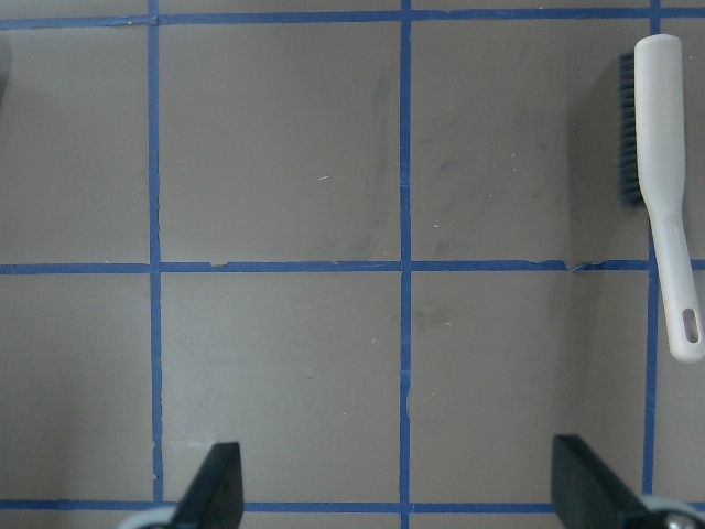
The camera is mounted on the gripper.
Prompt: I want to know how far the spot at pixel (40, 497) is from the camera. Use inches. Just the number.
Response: 20.2

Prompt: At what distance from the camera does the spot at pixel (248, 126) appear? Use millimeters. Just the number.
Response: 493

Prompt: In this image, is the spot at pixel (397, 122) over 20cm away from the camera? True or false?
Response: true

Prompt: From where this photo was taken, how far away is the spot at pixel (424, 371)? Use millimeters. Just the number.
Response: 499

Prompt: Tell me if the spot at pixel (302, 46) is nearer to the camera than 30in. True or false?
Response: true

